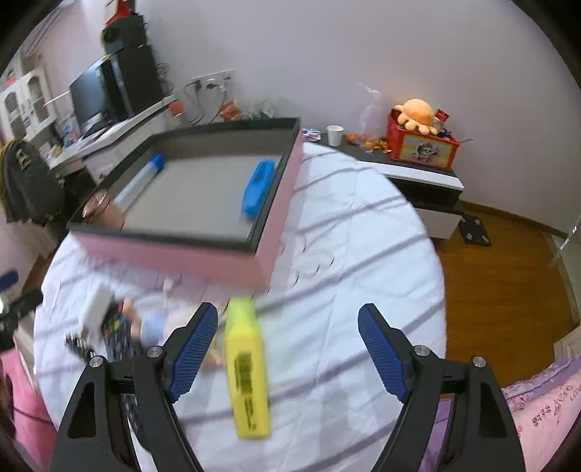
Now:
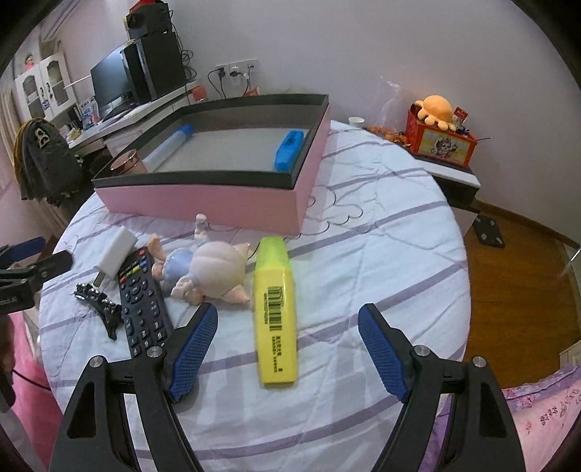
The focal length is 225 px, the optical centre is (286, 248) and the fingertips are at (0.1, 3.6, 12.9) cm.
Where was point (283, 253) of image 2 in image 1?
[250, 317]
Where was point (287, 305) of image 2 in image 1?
[256, 368]
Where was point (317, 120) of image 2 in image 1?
[288, 148]
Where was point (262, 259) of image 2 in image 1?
[231, 323]
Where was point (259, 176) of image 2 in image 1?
[221, 244]
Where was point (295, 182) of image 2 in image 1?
[258, 242]
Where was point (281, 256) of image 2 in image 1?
[248, 321]
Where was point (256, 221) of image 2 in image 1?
[225, 277]
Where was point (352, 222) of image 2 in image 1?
[323, 271]
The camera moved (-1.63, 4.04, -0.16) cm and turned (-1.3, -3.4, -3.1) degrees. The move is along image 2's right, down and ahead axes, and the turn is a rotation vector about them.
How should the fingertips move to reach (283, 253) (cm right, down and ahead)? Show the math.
In image 1: (250, 317)
Lens distortion: small
Without the rotation = (250, 317) rotated by (1.3, 3.4, 3.1) degrees = (260, 309)
Parallax in y = 309 − 253 = 56 px
Pixels from centre = 309 − 248 = 61 px
Depth = (focal length × move down − pixels from centre × move ahead) ÷ parallax = (225 × 4.04 − 61 × (-0.16)) ÷ 56 = (909 − (-9.76)) ÷ 56 = 918.76 ÷ 56 = 16.4 cm
Right of the camera = (x − centre x) × depth ÷ focal length = (283 − 286) × 16.4 ÷ 225 = -0.2 cm
Down from the camera = (y − centre y) × depth ÷ focal length = (253 − 248) × 16.4 ÷ 225 = 0.4 cm
From the fingertips = (right, down, depth) − fingertips = (-0.2, 0.4, 16.4) − (0.1, 3.6, 12.9) = (-0.3, -3.2, 3.5) cm
Would the fingertips close on that exact spot? no
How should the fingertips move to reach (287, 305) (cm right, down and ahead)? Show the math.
In image 1: (256, 368)
Lens distortion: too large to triangulate
Depth ≈ 13.4 cm
Right of the camera = (x − centre x) × depth ÷ focal length = (287 − 286) × 13.4 ÷ 225 = 0.1 cm
Down from the camera = (y − centre y) × depth ÷ focal length = (305 − 248) × 13.4 ÷ 225 = 3.4 cm
From the fingertips = (right, down, depth) − fingertips = (0.1, 3.4, 13.4) − (0.1, 3.6, 12.9) = (0.0, -0.2, 0.5) cm
Would the fingertips close on that exact spot? maybe
